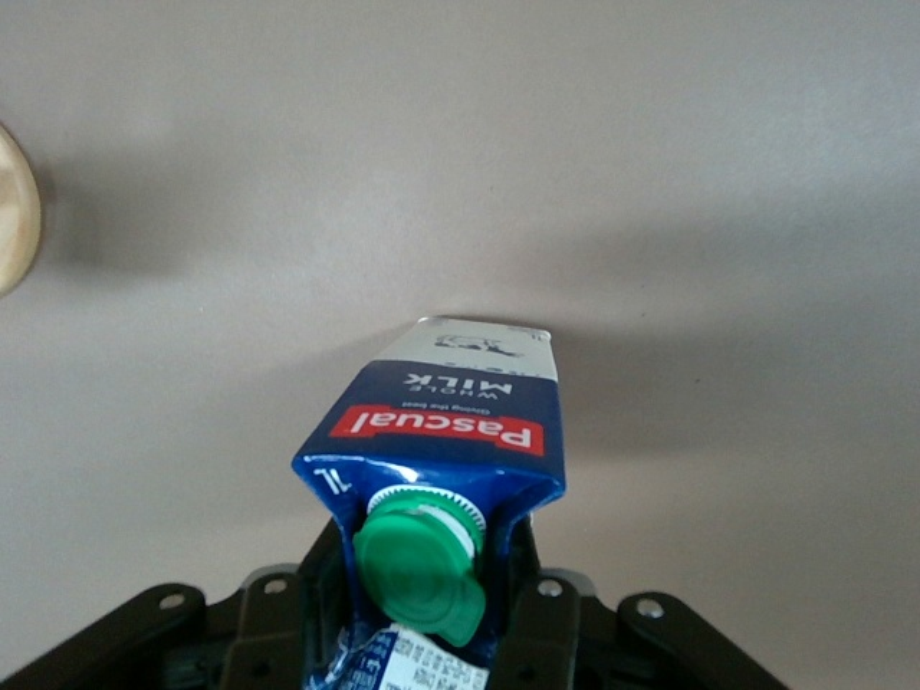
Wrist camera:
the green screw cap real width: 2.8 centimetres
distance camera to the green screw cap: 12.5 centimetres
